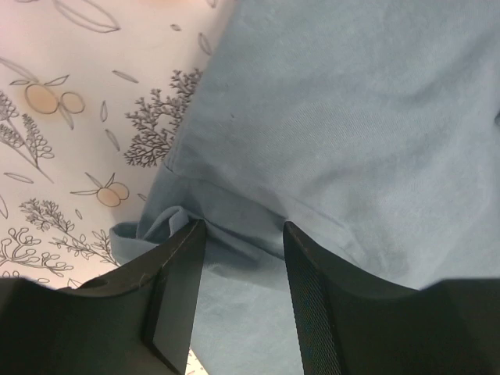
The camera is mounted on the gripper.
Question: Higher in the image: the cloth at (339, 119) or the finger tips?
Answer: the cloth at (339, 119)

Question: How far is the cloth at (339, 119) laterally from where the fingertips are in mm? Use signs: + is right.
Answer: +42

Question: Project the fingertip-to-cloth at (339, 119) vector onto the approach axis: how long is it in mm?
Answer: 26

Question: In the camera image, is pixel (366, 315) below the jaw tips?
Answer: yes

